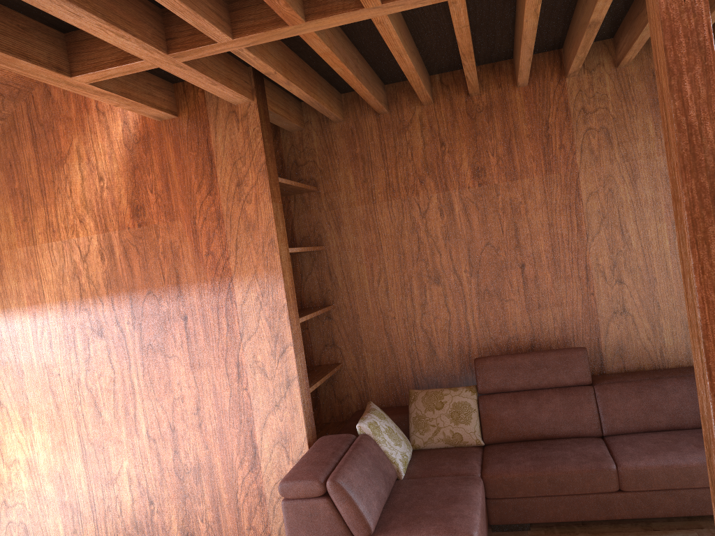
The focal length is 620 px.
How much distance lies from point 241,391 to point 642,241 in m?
2.39

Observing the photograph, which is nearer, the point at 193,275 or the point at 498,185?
the point at 193,275

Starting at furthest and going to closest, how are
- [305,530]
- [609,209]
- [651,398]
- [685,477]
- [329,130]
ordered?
[329,130]
[609,209]
[651,398]
[685,477]
[305,530]

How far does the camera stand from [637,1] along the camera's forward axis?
2.90 metres

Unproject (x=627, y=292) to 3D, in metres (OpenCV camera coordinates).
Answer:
(1.50, 0.12, 3.59)

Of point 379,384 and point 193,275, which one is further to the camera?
point 379,384

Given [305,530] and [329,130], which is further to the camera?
[329,130]

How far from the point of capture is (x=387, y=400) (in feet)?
12.9

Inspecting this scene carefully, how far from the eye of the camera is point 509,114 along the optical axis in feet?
12.0

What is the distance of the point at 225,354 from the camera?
3.23 metres

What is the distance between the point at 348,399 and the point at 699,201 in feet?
11.9

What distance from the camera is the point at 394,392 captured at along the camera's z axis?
3914 millimetres

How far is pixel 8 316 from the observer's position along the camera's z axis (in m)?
3.50

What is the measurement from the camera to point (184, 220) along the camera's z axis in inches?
127

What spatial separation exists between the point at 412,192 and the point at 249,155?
111 cm

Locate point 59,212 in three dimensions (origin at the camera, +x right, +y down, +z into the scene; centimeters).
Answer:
(-169, -32, 339)

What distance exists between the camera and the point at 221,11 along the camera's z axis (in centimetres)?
220

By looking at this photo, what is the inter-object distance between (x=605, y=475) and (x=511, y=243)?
4.61 feet

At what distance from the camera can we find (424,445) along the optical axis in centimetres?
346

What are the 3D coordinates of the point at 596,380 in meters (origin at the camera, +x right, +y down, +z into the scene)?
(1.29, 0.61, 3.48)

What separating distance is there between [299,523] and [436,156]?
2234mm

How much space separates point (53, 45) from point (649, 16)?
7.90 feet

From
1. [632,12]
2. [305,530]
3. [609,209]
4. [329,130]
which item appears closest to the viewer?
[305,530]
